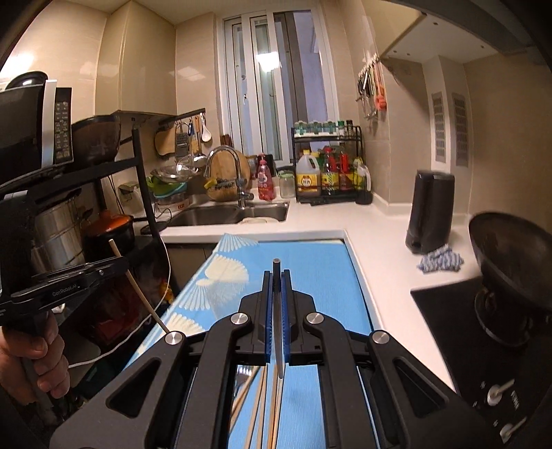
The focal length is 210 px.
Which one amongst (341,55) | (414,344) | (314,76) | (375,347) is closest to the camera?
(375,347)

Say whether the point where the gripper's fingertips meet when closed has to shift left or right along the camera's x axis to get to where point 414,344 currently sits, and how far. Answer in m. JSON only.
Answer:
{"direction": "right", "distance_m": 0.240}

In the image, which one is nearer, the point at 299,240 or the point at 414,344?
the point at 414,344

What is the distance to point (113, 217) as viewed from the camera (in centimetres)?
69.9

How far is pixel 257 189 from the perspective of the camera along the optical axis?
1335mm

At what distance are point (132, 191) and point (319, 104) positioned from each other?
1272mm

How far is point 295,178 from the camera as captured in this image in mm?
1128

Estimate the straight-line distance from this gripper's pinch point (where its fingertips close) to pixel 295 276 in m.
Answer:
0.487

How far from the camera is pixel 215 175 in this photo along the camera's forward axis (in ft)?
3.883

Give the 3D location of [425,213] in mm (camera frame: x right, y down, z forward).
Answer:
(408, -34, 472)

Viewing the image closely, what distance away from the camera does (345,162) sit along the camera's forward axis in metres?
1.084

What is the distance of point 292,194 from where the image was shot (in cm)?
127.4

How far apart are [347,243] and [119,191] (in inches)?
46.60

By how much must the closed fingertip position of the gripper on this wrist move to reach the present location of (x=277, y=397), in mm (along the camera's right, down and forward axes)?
(1, 249, 139)

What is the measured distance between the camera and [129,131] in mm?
991

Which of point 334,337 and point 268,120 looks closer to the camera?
point 334,337

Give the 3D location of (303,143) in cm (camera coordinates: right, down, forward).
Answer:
(15.9, -47.9, 115.6)

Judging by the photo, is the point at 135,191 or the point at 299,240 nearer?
the point at 299,240

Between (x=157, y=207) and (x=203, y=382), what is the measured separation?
4.628 ft

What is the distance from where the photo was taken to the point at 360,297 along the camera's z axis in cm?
48.4

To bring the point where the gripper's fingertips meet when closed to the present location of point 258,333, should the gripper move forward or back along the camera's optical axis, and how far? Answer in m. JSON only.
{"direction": "back", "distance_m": 0.057}

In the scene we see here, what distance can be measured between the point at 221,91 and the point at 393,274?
143.0 cm

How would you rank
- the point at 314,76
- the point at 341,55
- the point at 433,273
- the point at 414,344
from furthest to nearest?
1. the point at 314,76
2. the point at 341,55
3. the point at 433,273
4. the point at 414,344

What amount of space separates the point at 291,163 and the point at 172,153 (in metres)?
0.832

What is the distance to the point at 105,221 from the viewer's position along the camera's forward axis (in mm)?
649

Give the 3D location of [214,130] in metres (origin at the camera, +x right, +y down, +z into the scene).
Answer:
(-0.400, -0.621, 1.234)

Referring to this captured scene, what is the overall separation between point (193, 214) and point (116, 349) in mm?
899
